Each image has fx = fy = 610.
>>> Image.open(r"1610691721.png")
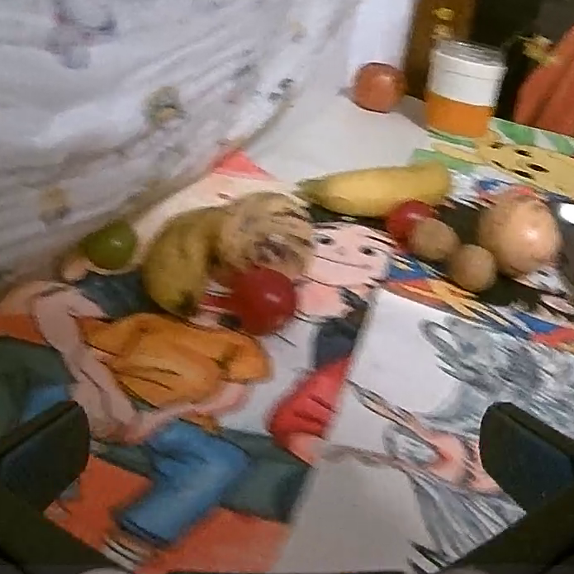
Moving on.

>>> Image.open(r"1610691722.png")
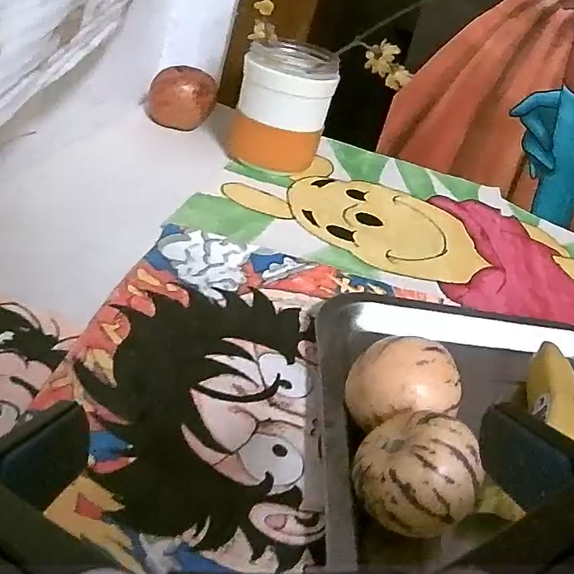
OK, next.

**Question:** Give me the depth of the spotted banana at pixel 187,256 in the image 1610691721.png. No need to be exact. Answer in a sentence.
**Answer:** That's 282mm.

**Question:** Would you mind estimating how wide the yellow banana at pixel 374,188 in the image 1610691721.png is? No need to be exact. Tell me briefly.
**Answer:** Around 37mm across.

